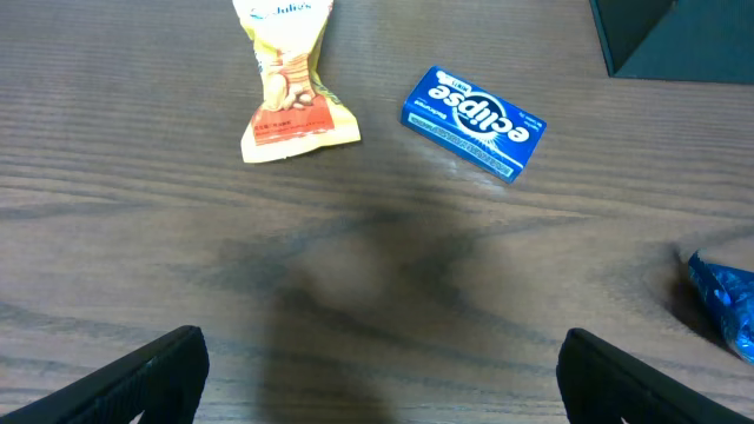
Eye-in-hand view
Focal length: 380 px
**Question:** Relative to the blue Eclipse gum box @ (462, 117), tell me if the yellow-orange snack packet is right or left in the image.
**Answer:** left

**Question:** Which vertical image direction gets the gripper lined up with the blue Eclipse gum box @ (462, 117)?
**Answer:** up

